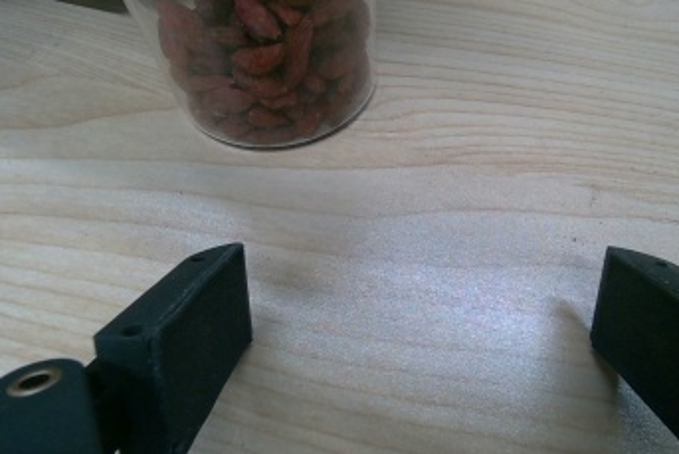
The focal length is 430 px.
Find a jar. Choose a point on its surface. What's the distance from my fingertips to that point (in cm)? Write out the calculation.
Where the fingertips would meet: at (416, 270), depth ≈ 11.2 cm
Jar: at (266, 60), depth ≈ 10.3 cm
Ahead = object depth - fingertip depth = 10.3 - 11.2 = -0.9 cm
Right of the fingertips ≈ -3.7 cm
Down from the fingertips ≈ -5.1 cm
Total distance = sqrt(ahead^2 + right^2 + down^2) = sqrt((-0.9)^2 + (-3.7)^2 + (-5.1)^2) = 6.4 cm
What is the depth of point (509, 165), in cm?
12.5
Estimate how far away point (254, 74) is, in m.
0.105
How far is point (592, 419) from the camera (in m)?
0.093
